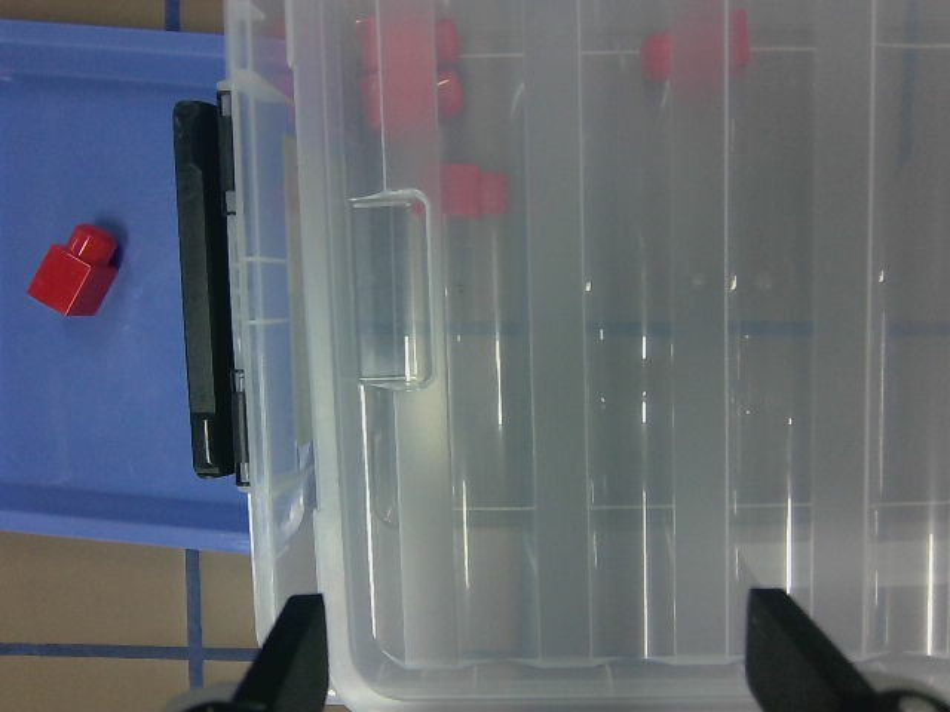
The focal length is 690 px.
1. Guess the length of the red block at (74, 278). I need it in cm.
close to 6.0 centimeters
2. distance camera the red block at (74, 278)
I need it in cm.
Depth: 44.4 centimeters.
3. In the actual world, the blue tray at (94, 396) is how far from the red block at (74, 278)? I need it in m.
Around 0.087 meters.
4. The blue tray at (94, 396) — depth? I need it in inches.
18.9 inches.
